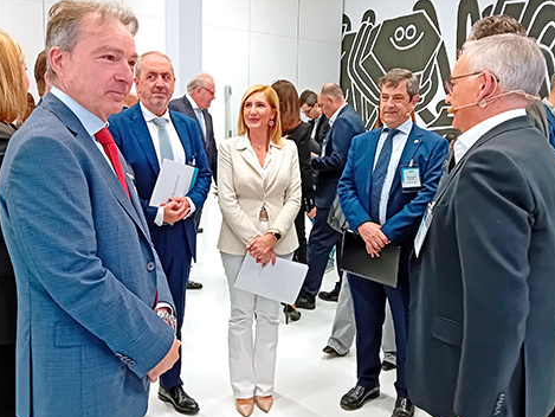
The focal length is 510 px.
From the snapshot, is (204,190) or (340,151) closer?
(204,190)

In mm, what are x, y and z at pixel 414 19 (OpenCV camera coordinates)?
(2376, -3270, 8799)

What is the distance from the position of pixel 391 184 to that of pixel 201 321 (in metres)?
2.03

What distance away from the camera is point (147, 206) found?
2419 mm

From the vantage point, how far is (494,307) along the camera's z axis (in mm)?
1246

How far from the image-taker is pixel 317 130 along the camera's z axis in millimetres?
5034

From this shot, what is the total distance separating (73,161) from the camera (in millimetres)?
1145

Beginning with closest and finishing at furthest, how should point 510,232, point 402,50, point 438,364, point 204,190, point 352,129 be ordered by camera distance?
point 510,232 → point 438,364 → point 204,190 → point 352,129 → point 402,50

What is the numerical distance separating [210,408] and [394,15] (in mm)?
8200

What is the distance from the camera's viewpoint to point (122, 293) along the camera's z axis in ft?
3.96

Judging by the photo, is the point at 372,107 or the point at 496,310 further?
the point at 372,107

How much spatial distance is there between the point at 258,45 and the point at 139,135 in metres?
6.99

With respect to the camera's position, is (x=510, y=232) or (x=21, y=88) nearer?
(x=510, y=232)

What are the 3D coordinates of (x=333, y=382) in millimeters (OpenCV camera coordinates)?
(332, 1035, 3079)

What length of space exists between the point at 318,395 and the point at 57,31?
93.5 inches

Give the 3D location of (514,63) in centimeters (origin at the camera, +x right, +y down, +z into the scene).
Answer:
(65, -40, 140)

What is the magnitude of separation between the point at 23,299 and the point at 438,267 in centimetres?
108

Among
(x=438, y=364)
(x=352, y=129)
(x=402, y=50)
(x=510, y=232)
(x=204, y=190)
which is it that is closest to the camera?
(x=510, y=232)

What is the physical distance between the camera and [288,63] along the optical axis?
9.42 metres

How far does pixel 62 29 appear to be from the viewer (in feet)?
4.04

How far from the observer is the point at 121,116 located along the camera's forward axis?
2502mm

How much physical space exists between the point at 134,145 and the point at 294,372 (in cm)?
171

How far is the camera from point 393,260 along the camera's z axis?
8.24 feet
